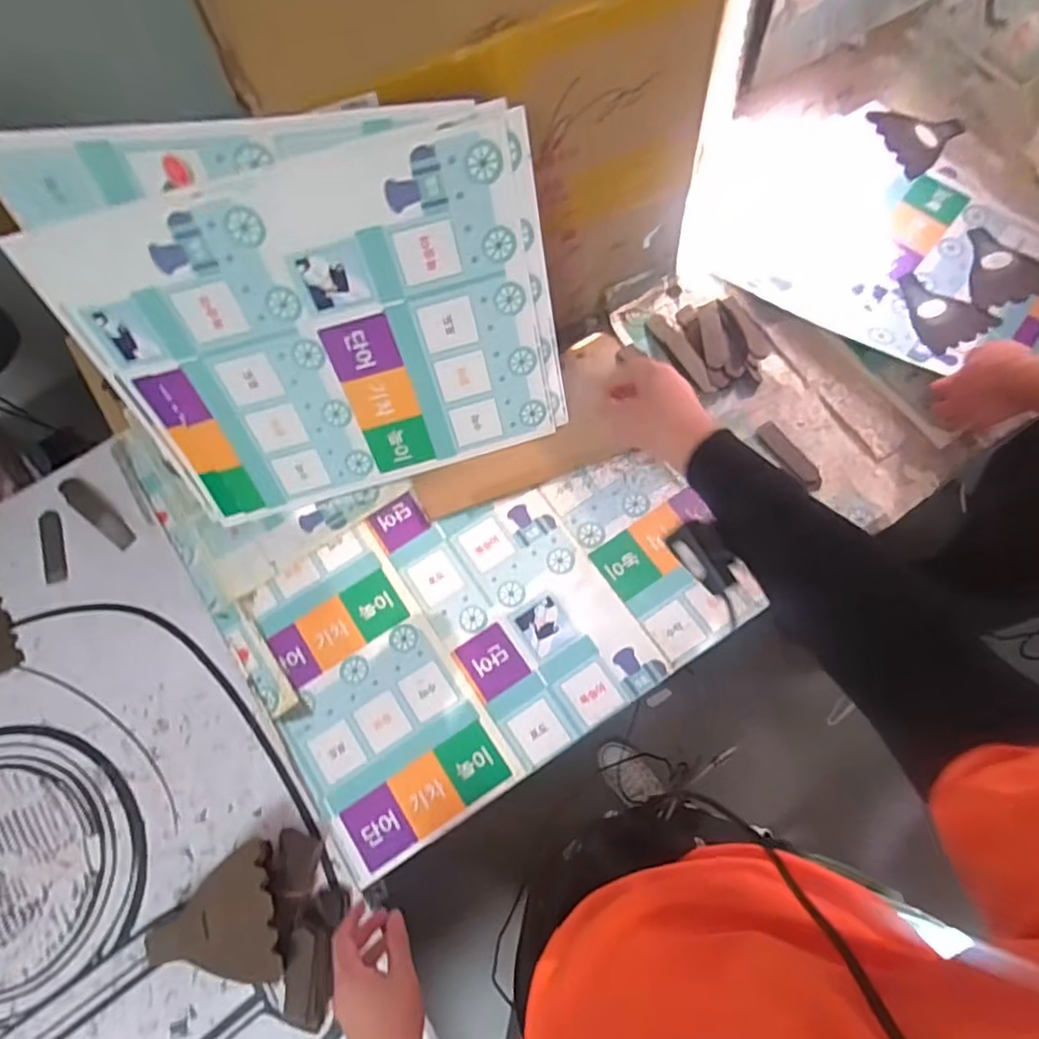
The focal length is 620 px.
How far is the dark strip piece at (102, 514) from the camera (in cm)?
93.1
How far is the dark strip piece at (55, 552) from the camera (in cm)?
92.0
